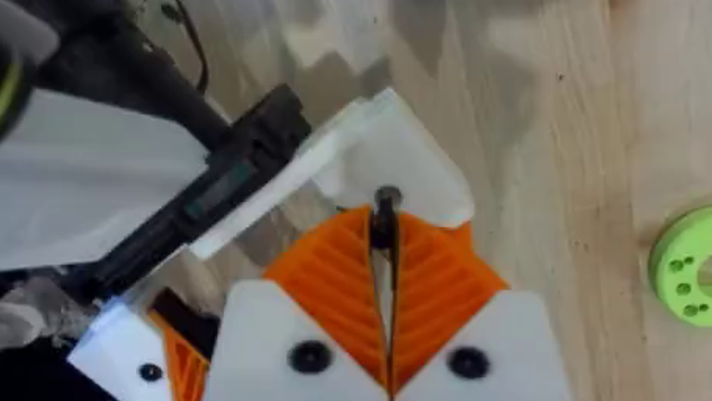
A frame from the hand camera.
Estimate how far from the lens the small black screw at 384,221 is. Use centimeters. Around 18.7 cm.
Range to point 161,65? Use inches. Its depth is about 8.2 in.
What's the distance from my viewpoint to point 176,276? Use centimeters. About 43.8 cm from the camera.
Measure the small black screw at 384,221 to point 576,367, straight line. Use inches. Around 12.7 in.
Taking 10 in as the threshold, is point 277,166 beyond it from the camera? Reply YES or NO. NO
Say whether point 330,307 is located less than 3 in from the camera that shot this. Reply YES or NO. NO
